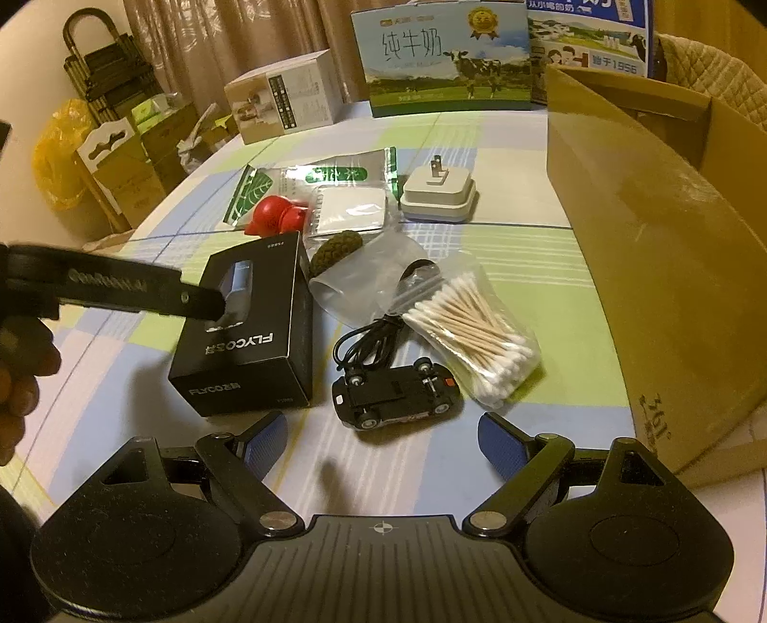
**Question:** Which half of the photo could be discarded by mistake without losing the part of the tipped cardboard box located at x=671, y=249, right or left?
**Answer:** left

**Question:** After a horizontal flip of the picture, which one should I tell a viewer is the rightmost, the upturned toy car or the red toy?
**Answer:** the red toy

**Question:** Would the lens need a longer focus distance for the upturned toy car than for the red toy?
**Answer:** no

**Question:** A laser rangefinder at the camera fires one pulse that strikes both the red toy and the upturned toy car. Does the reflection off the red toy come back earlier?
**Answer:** no

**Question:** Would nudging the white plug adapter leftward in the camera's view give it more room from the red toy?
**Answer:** no

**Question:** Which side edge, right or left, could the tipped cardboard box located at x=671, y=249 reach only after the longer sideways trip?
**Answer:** left

